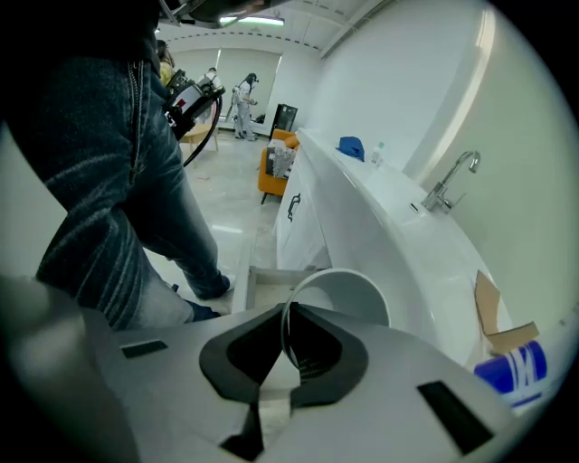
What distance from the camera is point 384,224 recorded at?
0.117 meters

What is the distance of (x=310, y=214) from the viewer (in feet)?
1.304

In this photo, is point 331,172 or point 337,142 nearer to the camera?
point 331,172

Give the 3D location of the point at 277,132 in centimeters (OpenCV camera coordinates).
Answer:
(-21.4, -185.6, 205.1)

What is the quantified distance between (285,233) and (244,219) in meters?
0.632

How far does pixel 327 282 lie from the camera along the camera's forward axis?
0.119 meters

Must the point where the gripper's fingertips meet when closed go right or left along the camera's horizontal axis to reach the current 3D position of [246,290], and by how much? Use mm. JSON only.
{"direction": "left", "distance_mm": 58}

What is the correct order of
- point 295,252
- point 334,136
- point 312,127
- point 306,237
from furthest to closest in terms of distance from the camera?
point 312,127
point 334,136
point 295,252
point 306,237

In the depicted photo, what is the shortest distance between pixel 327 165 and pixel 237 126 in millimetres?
4070

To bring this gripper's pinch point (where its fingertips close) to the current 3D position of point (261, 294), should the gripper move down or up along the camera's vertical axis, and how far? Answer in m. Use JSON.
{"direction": "down", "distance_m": 0.088}

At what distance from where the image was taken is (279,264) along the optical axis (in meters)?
0.785

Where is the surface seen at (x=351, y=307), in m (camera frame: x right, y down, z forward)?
(0.061, 0.070, 0.118)

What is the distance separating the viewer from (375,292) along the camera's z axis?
0.104 metres

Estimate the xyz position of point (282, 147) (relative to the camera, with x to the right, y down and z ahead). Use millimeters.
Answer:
(-56, -750, 1019)

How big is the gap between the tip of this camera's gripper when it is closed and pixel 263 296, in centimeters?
23.1

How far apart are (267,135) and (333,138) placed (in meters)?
3.155

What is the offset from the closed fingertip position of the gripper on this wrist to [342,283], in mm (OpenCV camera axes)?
(56, -10, 9)

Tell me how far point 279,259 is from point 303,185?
451mm

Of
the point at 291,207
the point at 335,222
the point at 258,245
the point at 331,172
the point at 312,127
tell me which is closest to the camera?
the point at 331,172

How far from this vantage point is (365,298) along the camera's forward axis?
11.0 cm

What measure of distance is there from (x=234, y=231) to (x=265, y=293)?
2.847ft

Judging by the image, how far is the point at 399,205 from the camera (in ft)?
1.308

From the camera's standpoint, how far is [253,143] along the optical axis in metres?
2.822

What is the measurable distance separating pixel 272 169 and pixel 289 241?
790 millimetres

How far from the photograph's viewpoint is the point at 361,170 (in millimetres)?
486

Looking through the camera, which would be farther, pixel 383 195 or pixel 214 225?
pixel 214 225

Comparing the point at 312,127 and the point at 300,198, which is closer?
the point at 300,198
